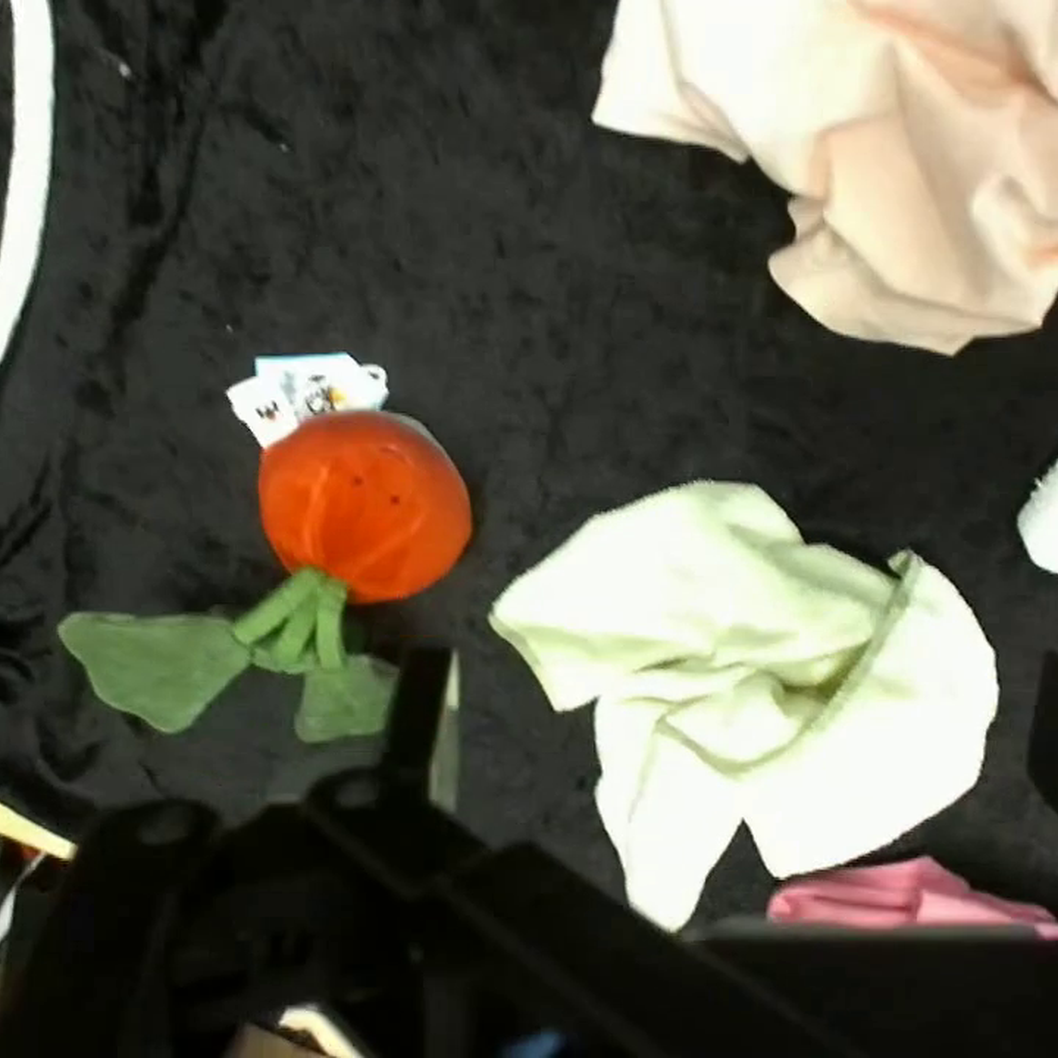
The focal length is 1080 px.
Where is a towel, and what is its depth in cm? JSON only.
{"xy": [785, 670], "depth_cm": 44.7}
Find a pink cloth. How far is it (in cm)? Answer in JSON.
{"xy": [897, 894], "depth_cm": 48.0}
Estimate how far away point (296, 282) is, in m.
0.443
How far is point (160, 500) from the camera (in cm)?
47.6
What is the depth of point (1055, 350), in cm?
43.0
